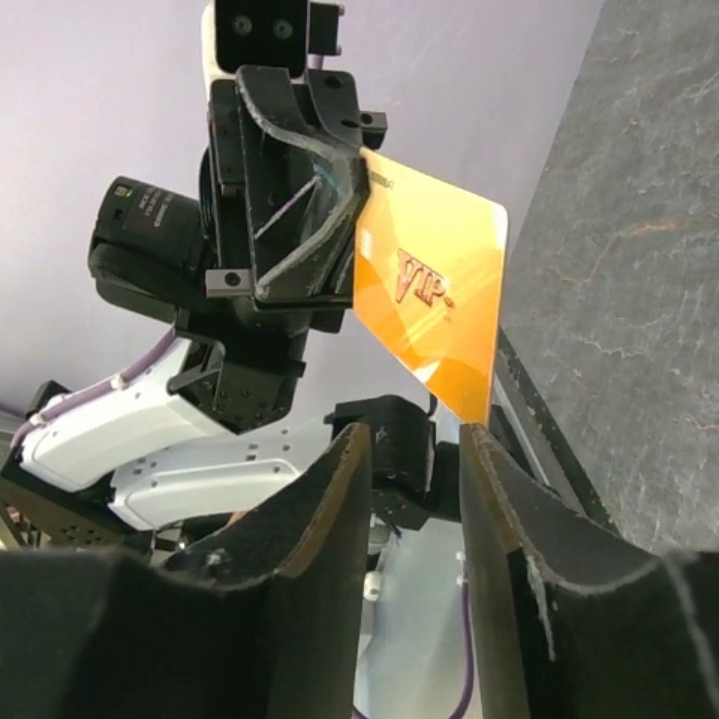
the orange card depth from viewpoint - 15.8 cm
